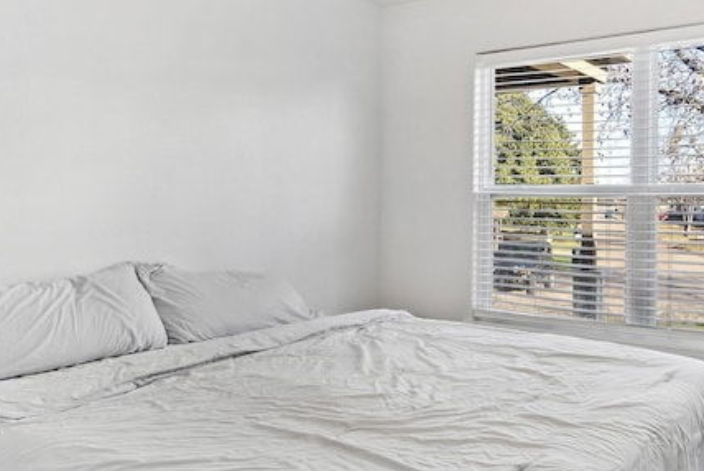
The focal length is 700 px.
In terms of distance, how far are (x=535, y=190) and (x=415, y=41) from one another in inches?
46.7

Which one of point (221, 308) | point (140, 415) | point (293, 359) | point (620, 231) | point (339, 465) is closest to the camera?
point (339, 465)

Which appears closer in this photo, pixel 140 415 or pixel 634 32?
pixel 140 415

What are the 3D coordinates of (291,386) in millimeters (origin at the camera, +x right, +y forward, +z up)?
(-177, 2112, -447)

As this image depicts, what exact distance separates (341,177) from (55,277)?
1.78 m

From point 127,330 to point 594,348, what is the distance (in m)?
1.71

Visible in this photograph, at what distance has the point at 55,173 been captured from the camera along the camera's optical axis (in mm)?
2762

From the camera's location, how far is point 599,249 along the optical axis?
3589mm

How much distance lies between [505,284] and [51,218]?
237cm

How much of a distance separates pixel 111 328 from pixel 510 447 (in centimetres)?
153

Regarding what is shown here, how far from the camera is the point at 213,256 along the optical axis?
3370 millimetres

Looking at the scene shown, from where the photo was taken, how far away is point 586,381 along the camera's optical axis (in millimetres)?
2151

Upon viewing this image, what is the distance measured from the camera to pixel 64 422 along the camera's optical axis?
1775 mm

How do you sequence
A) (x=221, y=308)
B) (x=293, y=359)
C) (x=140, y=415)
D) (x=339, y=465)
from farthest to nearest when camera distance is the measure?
1. (x=221, y=308)
2. (x=293, y=359)
3. (x=140, y=415)
4. (x=339, y=465)

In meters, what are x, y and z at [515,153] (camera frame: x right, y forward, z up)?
(0.92, 3.88, 0.46)

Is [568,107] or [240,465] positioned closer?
[240,465]

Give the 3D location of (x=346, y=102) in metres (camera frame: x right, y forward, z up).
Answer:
(-0.03, 4.11, 0.78)

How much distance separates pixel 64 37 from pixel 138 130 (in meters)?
0.48

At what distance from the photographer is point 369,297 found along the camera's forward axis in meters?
4.34

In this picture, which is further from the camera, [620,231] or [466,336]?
[620,231]

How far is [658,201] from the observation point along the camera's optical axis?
3.39 meters

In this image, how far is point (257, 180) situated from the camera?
3.58 meters

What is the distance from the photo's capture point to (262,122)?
359 centimetres
